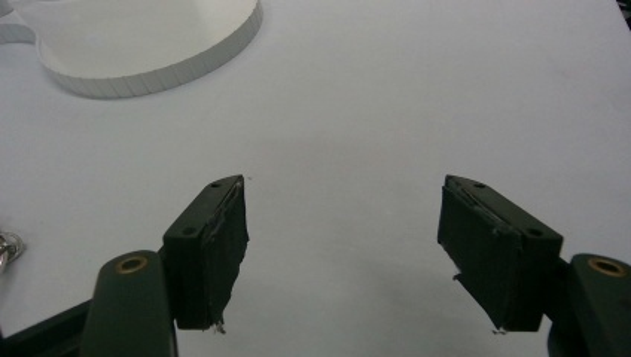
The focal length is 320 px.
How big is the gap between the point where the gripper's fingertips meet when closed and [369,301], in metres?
0.046

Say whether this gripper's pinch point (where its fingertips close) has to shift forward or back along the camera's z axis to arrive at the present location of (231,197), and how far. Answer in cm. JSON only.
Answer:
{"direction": "back", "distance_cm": 2.6}

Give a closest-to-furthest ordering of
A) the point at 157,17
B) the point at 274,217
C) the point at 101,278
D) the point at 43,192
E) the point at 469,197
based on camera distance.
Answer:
the point at 101,278 → the point at 469,197 → the point at 274,217 → the point at 43,192 → the point at 157,17

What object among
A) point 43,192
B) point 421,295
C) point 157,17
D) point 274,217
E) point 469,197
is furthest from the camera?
point 157,17

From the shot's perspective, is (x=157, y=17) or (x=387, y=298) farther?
(x=157, y=17)

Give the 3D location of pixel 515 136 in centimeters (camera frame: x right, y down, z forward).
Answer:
(10.5, -2.2, 16.8)

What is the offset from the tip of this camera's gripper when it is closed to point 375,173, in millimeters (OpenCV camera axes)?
(21, -9, 49)

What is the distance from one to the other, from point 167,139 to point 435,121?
153mm

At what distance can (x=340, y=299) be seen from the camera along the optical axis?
0.128 m

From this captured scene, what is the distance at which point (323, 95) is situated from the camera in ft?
0.649

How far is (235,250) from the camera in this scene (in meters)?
0.087

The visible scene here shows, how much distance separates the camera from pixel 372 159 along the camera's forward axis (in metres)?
0.167

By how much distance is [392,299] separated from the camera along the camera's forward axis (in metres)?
0.126

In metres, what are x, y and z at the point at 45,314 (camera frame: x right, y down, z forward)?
(-0.111, 0.056, 0.133)

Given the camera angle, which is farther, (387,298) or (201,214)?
(387,298)

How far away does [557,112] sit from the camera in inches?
6.92

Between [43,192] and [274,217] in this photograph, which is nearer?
[274,217]

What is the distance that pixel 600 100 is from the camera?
0.586ft

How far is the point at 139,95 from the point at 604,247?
0.261 metres

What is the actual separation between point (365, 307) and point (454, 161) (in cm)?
8.6

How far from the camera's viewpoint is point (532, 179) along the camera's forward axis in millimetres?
153

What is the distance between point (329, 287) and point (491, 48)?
190mm

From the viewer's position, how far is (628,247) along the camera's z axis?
13.1cm

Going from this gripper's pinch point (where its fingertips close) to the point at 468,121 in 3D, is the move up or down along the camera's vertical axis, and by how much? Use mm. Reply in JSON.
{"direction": "up", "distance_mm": 38}

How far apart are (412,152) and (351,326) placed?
0.298 ft

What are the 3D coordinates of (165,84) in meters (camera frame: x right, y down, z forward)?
(-0.098, -0.062, 0.211)

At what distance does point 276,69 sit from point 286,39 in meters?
0.035
